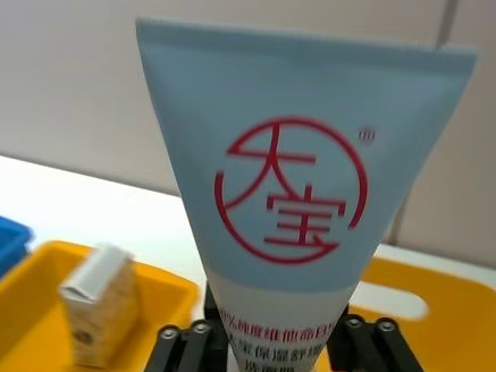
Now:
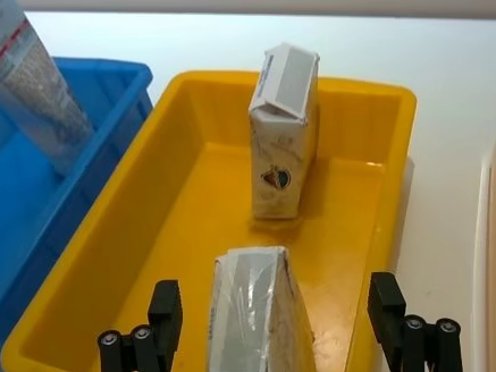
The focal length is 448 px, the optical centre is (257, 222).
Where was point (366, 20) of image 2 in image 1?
hidden
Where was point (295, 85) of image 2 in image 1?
[95, 278]
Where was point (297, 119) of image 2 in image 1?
[91, 301]
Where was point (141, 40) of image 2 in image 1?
[58, 194]
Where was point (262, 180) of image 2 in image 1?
[73, 336]
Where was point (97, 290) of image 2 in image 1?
out of view
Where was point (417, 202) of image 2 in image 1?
hidden
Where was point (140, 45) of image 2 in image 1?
[55, 199]
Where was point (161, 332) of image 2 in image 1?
on the gripper
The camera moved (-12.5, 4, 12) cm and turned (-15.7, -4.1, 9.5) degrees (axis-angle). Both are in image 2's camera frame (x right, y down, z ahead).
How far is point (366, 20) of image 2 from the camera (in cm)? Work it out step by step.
Match in image 1: hidden, so can't triangulate
Estimated depth ≈ 47.5 cm
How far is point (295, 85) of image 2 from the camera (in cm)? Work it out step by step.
Match in image 1: (95, 278)
Lens distortion: small
With the camera's turn undone = (95, 278) rotated by (15.7, 4.1, -9.5) degrees = (132, 178)
Parallax in x = 132 - 295 = -163 px
Pixels from centre = 132 - 257 = -125 px
Depth = (focal length × move right - pixels from centre × move ahead) / parallax = (448 × (-12.5) - (-125) × 12) / (-163) = (-5600 - (-1500)) / (-163) = -4100 / (-163) = 25.2 cm
